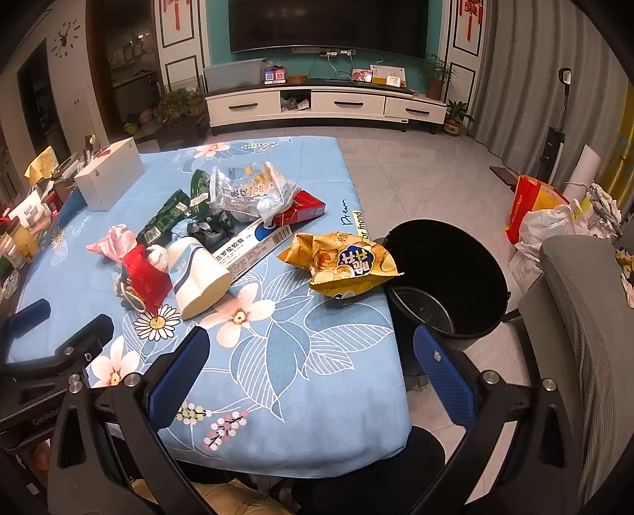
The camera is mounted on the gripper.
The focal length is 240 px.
black bin position in the image: 448,277
the yellow chip bag camera range: 279 millimeters
